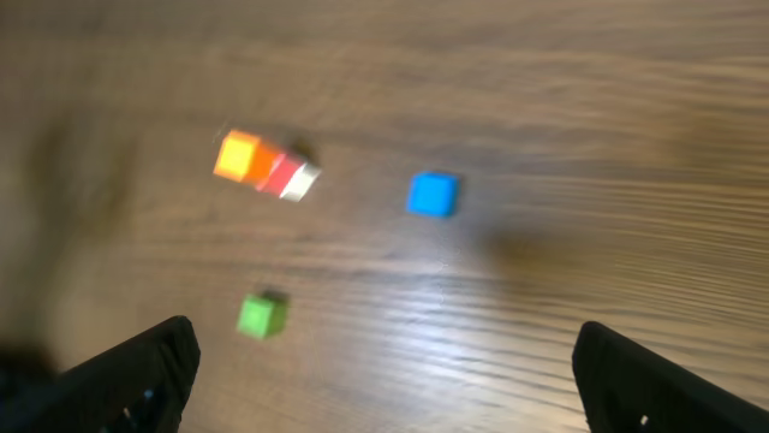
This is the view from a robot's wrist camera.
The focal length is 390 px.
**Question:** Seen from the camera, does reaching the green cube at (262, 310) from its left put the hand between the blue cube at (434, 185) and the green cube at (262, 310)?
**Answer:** No

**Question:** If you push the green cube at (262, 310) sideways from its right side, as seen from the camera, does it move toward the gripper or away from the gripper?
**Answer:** Away from the gripper

